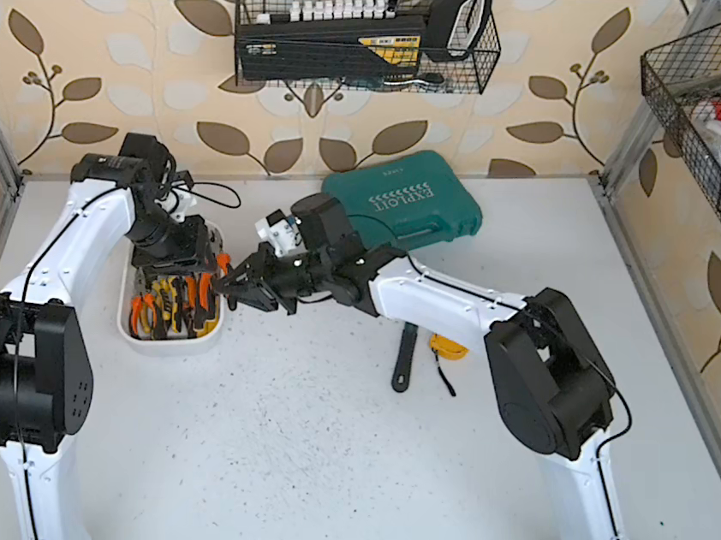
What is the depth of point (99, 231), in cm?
61.9
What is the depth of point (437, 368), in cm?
97.6
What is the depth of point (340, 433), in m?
0.911
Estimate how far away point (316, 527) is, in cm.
83.4
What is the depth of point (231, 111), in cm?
114.2
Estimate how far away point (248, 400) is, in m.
0.947
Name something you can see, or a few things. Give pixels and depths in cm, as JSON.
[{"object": "black yellow tool case", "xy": [271, 50], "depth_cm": 84.8}, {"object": "green plastic tool case", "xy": [414, 199], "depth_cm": 113.2}]
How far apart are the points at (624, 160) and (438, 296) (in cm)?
77.5
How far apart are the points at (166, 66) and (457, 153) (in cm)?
57.7
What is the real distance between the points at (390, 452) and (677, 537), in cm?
37.5
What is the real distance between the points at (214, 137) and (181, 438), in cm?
55.8
